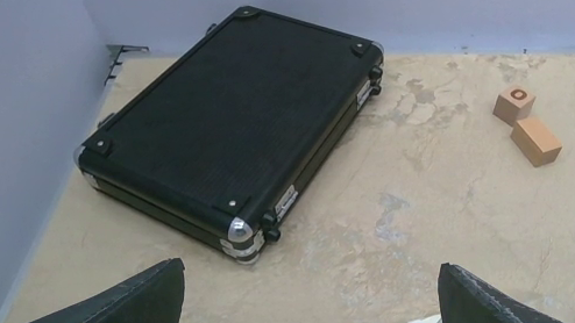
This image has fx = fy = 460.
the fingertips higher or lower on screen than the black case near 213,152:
lower
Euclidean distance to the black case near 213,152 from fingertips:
12 inches
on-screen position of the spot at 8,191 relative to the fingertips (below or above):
above
